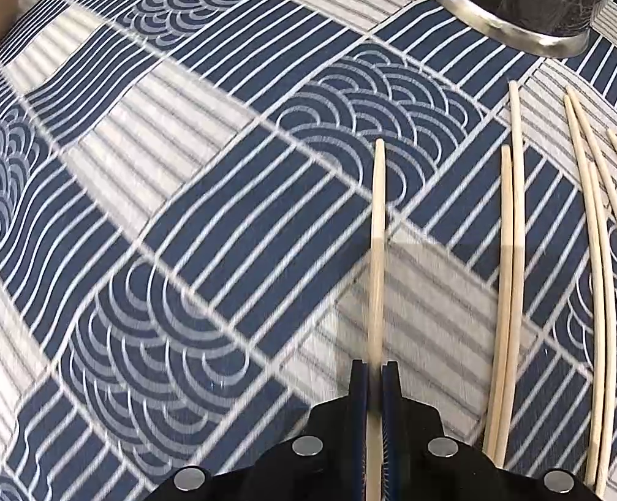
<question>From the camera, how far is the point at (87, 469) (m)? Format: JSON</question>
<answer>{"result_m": 0.121}</answer>
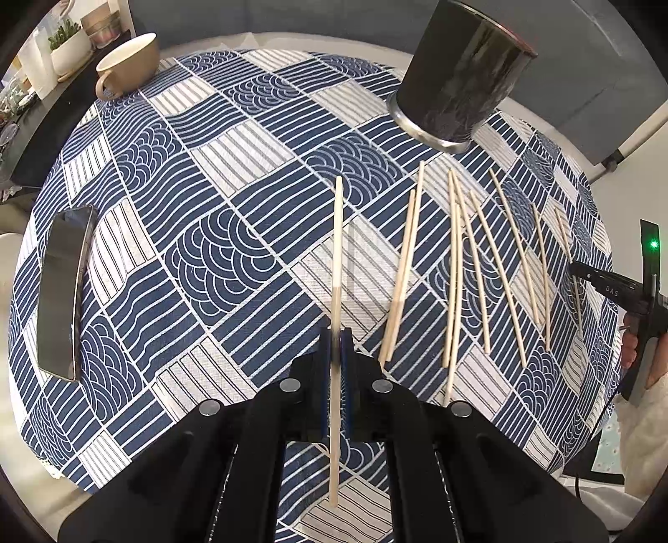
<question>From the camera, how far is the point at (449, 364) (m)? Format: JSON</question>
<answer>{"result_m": 0.184}</answer>
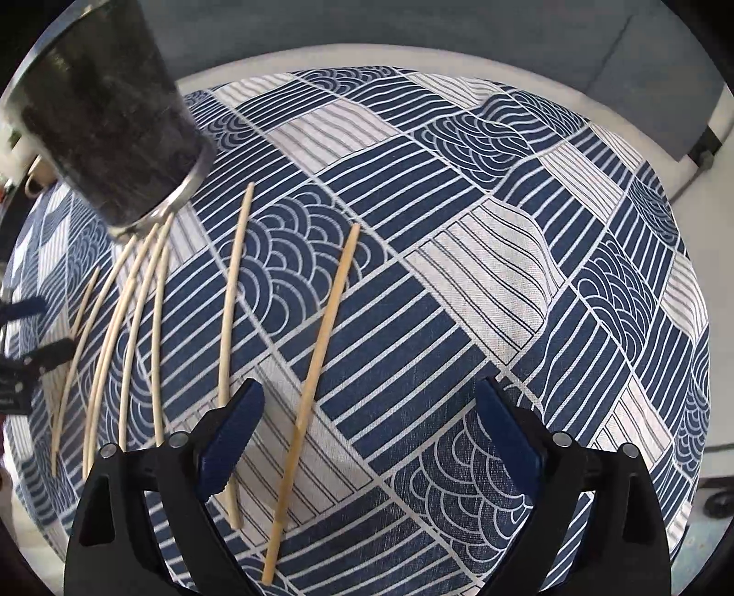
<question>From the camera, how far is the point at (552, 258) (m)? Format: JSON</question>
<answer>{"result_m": 0.137}</answer>
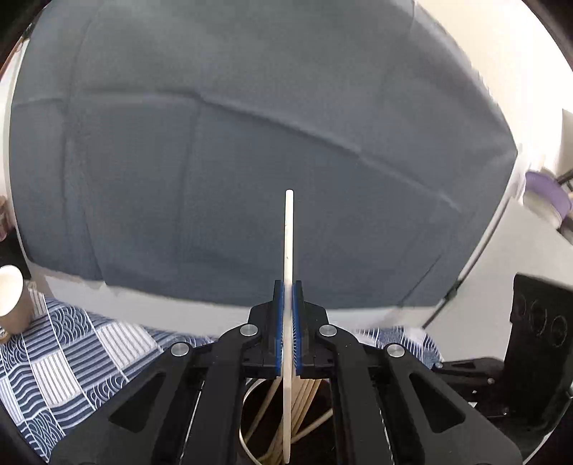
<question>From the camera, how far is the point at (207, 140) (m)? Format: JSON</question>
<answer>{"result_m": 0.217}</answer>
